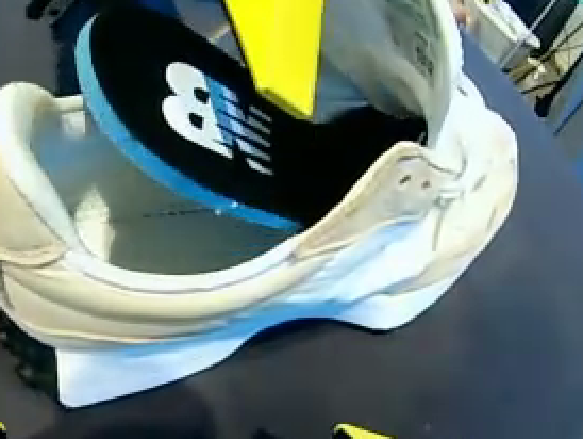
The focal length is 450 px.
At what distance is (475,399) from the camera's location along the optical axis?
21.8 centimetres

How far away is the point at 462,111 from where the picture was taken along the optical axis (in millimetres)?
192

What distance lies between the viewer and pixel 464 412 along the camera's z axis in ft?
0.696

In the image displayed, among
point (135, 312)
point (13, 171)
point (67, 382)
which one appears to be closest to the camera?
point (13, 171)

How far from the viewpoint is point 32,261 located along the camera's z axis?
95 millimetres

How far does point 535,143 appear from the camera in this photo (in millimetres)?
370

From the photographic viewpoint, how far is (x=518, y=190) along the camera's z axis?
12.68 inches

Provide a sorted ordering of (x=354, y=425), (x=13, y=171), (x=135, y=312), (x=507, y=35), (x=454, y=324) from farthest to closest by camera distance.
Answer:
(x=507, y=35) → (x=454, y=324) → (x=354, y=425) → (x=135, y=312) → (x=13, y=171)

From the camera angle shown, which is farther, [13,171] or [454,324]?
[454,324]

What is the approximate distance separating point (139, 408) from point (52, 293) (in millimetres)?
90

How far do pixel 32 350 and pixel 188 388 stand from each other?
0.071m

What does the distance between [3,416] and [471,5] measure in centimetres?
234.3

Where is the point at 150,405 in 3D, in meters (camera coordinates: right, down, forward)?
(-0.057, 0.078, 0.170)

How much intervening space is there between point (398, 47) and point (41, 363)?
0.604 ft

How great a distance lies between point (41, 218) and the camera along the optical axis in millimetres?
90

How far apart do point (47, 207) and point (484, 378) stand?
0.762 ft

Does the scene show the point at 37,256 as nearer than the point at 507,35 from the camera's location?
Yes

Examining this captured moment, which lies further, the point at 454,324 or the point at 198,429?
the point at 454,324

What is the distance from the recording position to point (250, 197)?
0.105 meters

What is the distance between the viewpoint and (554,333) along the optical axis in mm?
261

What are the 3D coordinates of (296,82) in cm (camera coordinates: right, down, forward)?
(0.2, -3.1, 10.0)

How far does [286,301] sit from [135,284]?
0.051 m

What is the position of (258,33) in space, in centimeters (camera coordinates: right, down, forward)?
(-0.6, -4.2, 9.6)
